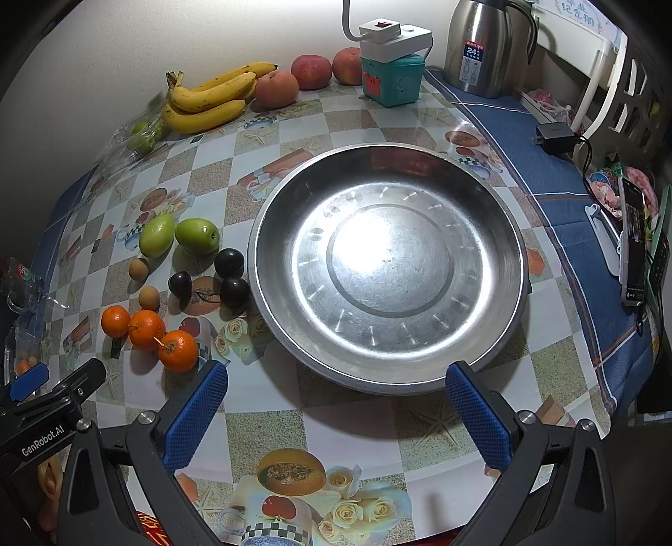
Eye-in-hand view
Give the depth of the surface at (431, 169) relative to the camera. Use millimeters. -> 237 mm
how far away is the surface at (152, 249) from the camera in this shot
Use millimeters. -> 224 mm
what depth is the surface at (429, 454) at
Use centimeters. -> 15.3 cm
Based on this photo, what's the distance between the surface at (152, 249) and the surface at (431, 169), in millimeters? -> 309 mm
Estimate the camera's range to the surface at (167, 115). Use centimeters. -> 31.4 cm
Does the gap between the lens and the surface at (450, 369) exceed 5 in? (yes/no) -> No
